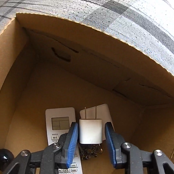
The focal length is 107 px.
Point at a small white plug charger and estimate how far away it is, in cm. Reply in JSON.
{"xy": [90, 130], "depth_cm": 11.7}
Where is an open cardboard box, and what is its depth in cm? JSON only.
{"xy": [76, 24], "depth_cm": 6.8}
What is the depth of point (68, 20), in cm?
6.7
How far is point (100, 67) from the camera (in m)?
0.118
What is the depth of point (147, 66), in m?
0.077
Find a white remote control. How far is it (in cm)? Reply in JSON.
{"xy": [60, 121], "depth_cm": 15.4}
